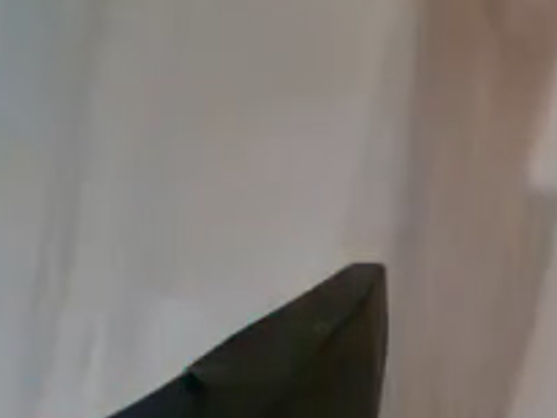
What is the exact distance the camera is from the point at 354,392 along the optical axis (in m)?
0.09

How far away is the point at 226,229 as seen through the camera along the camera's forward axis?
235 mm

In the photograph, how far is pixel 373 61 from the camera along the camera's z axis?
0.714 feet

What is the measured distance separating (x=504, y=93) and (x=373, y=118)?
0.110ft

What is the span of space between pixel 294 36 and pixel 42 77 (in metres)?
0.06

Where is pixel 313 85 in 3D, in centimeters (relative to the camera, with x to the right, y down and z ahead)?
(0.9, -3.0, 22.1)

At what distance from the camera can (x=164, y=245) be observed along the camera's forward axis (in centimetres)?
23.7

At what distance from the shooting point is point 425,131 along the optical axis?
0.22 meters

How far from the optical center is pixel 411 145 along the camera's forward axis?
0.731ft

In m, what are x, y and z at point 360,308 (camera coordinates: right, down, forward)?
(0.008, 0.010, 0.091)

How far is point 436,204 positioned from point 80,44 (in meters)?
0.09

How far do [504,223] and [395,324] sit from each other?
4.0cm

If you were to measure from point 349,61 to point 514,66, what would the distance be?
0.04m

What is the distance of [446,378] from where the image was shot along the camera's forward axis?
242mm

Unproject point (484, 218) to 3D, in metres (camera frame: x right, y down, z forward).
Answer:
(0.054, 0.003, 0.227)

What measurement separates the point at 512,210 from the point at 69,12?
0.12 metres

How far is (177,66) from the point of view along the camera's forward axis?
0.732 ft

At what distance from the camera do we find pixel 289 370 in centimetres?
7.8
